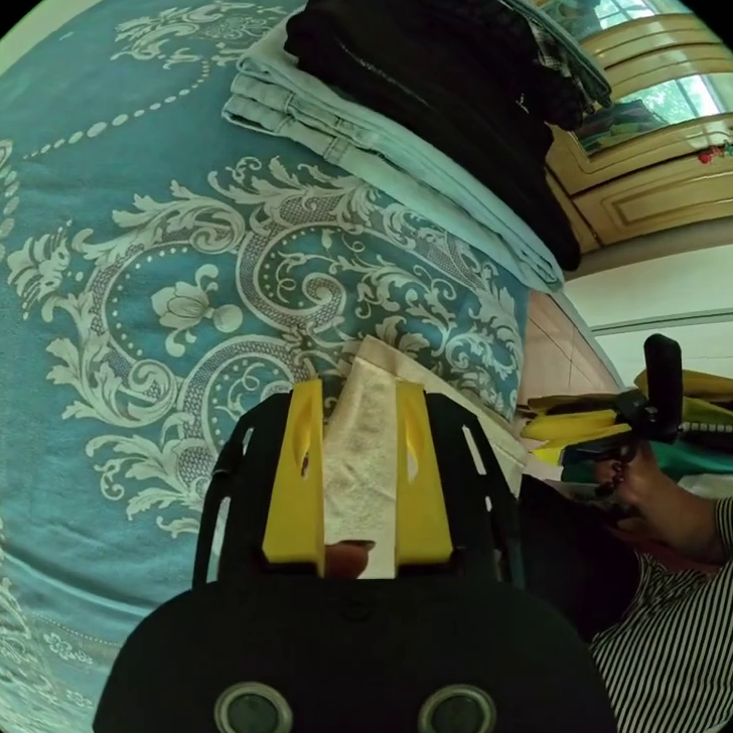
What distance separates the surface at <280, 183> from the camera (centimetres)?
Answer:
~33.2 cm
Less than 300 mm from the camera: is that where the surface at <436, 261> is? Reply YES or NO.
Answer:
NO
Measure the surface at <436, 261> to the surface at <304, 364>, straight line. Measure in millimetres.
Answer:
~278 mm
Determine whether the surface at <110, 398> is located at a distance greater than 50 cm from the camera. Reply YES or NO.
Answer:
NO
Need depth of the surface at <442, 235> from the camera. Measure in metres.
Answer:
~0.457 m
